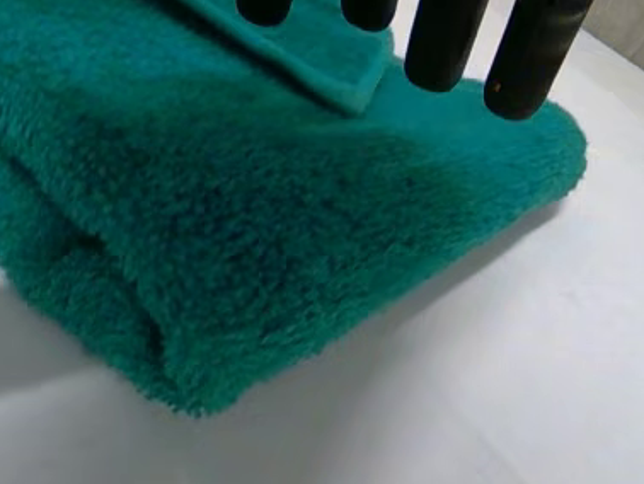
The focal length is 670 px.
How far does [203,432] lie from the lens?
140 millimetres

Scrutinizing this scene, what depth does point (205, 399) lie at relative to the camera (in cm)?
13.6

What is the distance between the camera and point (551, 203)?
0.290 meters

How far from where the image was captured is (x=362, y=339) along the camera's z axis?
0.178m

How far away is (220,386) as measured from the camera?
137 millimetres

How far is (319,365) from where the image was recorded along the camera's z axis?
166 mm

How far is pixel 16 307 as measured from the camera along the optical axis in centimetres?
14.2
